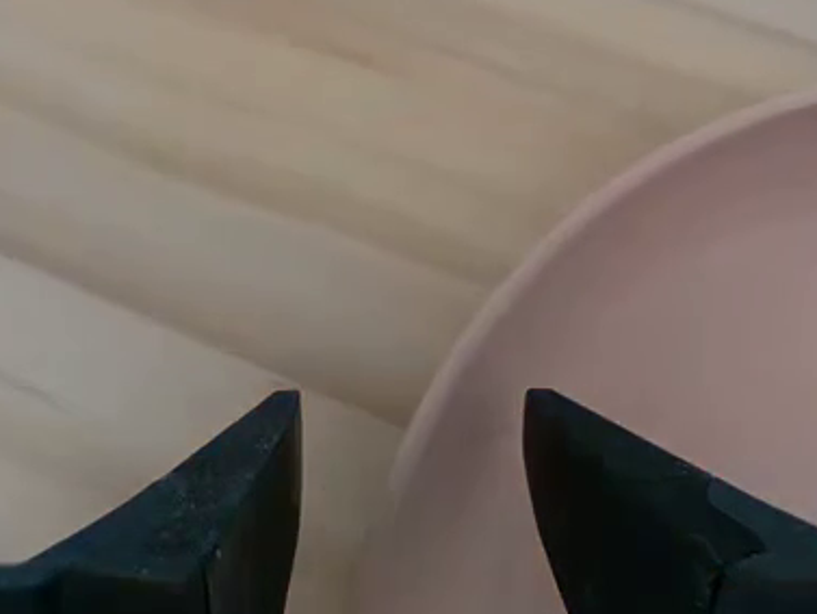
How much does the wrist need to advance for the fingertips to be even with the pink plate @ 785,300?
0.5 in
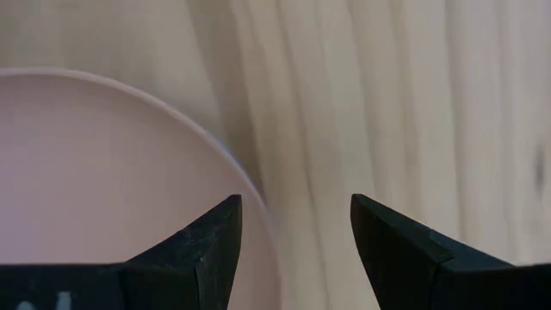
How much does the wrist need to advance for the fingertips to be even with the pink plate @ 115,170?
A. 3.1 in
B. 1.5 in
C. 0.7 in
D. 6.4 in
B
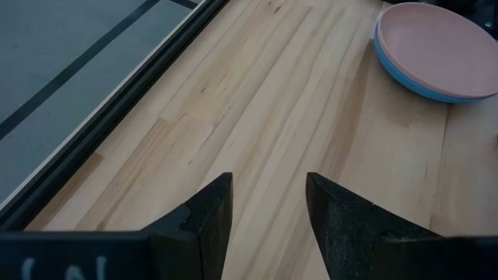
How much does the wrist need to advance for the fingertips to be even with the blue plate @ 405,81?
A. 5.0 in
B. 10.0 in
B
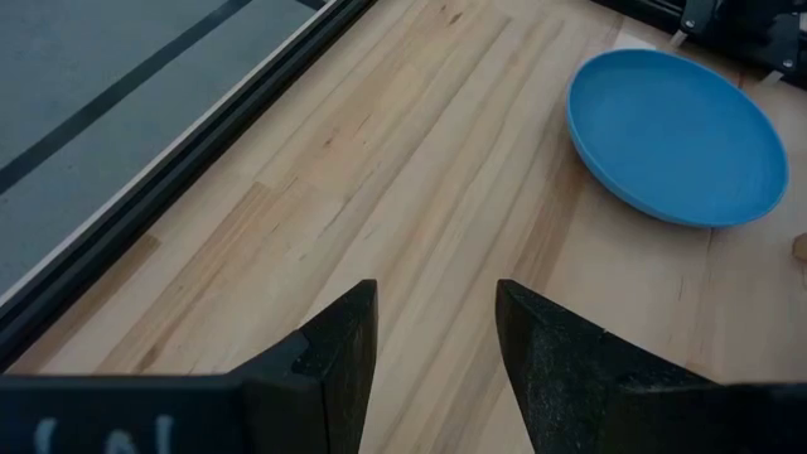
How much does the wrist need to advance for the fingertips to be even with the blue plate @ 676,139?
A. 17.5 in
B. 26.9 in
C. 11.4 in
C
